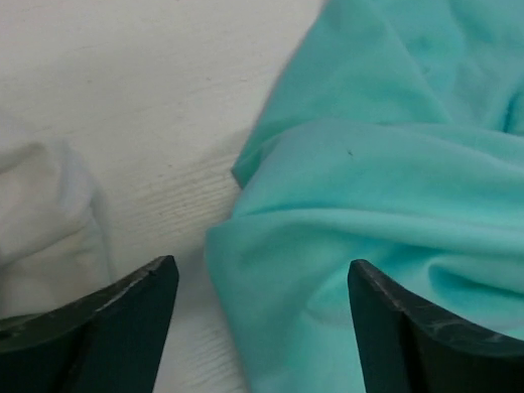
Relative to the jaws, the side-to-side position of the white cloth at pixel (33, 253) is 5 inches to the left.
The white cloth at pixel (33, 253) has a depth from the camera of 8 inches.
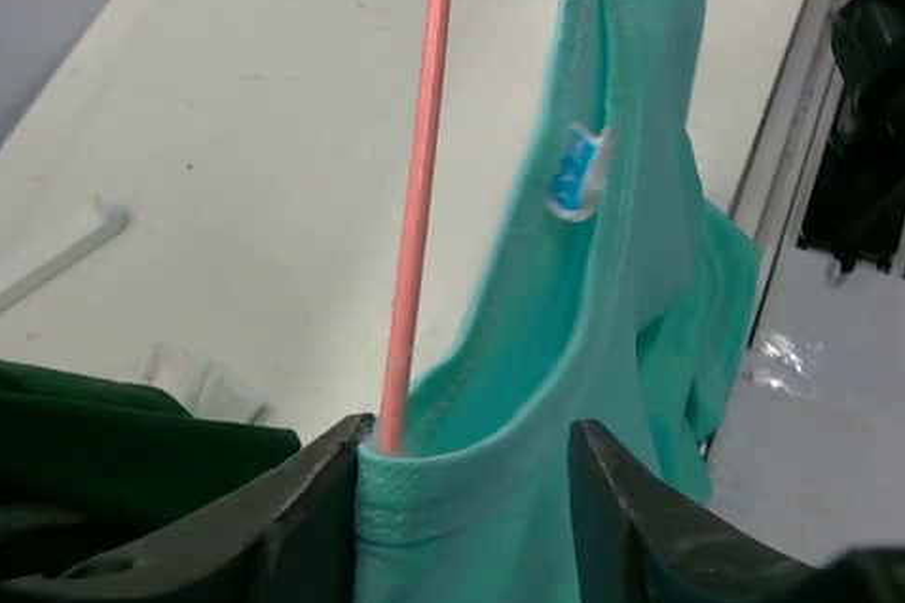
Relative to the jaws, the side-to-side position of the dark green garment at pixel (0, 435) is 8 inches to the left.
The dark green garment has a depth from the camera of 12 inches.
